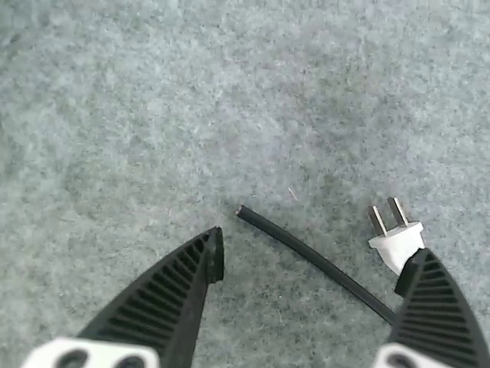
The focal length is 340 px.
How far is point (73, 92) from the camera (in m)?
0.15
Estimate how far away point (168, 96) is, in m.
0.16
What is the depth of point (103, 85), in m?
0.15
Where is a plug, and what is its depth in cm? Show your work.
Position in the image: (396, 244)
Edge pixels: (376, 249), (407, 218)
Size in the image = √((407 − 376)² + (249 − 218)²) = 44 px
True size ≈ 2.1 cm
Depth = focal length × true size ÷ size in the image = 340 × 2.1 ÷ 44 = 16.2 cm
